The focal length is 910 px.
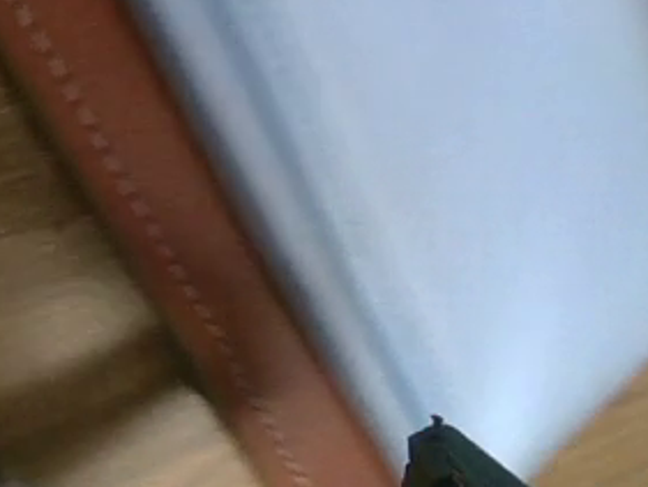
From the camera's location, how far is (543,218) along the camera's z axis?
12.8cm

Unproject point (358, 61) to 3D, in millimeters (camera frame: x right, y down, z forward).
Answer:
(4, -21, 105)

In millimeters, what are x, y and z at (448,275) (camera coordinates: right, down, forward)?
(15, 4, 120)

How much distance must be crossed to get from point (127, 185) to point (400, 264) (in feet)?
0.117

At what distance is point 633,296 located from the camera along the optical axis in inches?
5.65

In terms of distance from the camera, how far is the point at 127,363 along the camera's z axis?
10.5cm

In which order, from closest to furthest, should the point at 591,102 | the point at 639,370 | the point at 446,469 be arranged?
the point at 446,469 < the point at 591,102 < the point at 639,370

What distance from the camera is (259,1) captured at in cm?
9.5

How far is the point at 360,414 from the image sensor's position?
12.2cm

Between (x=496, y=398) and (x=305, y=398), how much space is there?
0.091 feet

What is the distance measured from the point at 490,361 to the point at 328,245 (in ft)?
0.105

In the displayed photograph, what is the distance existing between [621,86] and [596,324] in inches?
1.35

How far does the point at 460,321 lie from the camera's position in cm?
12.2

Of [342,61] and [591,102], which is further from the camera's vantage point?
[591,102]

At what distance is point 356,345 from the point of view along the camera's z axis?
11.5 centimetres

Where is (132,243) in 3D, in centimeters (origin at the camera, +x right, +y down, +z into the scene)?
(-2.2, 0.0, 10.1)

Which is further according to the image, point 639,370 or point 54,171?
point 639,370

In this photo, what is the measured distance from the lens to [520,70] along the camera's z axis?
0.120 meters

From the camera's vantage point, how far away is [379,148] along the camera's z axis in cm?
10.9

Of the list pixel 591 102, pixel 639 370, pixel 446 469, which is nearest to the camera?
pixel 446 469

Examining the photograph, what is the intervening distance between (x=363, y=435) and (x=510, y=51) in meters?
0.054

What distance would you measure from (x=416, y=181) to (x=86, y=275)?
0.137ft

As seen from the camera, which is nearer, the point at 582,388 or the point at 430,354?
the point at 430,354
